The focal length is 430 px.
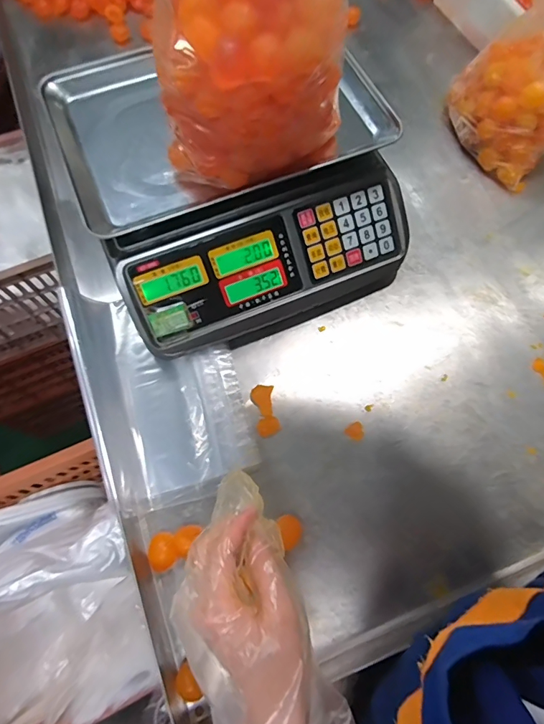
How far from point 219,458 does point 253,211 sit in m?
0.267

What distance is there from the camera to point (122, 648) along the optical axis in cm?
49.9

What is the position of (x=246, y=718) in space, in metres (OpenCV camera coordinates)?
(-0.015, 0.216, 0.259)

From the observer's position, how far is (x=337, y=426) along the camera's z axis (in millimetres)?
477

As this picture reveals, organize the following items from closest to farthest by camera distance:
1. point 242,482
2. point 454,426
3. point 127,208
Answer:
point 242,482 < point 127,208 < point 454,426

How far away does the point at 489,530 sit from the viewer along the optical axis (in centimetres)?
44.0

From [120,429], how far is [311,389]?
213mm

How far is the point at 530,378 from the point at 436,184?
293 millimetres

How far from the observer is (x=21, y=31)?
716mm

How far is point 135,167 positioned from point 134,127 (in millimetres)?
57

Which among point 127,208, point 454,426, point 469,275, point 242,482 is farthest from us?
point 469,275

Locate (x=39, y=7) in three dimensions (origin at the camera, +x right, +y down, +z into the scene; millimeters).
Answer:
(-395, -601, 725)

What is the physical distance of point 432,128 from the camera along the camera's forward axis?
2.099ft

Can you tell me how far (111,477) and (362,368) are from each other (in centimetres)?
29.4

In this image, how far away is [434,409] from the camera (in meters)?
0.483

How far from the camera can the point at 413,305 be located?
53.0 cm

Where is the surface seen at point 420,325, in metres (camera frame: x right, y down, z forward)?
(0.181, -0.045, 0.521)

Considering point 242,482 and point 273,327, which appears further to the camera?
point 273,327

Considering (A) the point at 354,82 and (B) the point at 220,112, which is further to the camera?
(A) the point at 354,82

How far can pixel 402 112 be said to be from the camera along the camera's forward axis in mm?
643

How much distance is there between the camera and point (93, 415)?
1.445ft

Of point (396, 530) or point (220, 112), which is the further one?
point (396, 530)

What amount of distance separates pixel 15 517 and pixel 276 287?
499 millimetres
